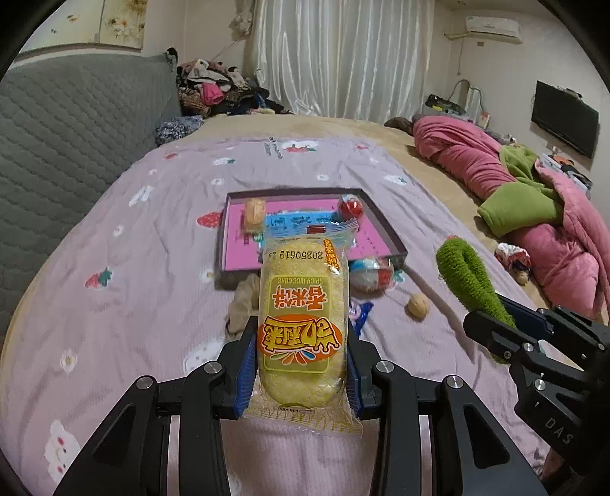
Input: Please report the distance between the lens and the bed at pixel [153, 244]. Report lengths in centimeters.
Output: 37.5
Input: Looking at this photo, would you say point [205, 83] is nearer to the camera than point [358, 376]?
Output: no
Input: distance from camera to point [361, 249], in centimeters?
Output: 40.7
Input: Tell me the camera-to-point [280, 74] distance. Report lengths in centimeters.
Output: 184.1
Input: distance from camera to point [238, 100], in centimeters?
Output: 147.6
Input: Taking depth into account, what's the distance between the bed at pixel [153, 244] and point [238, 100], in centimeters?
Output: 166.0
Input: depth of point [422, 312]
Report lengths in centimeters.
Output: 28.8
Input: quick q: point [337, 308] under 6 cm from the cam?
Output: no
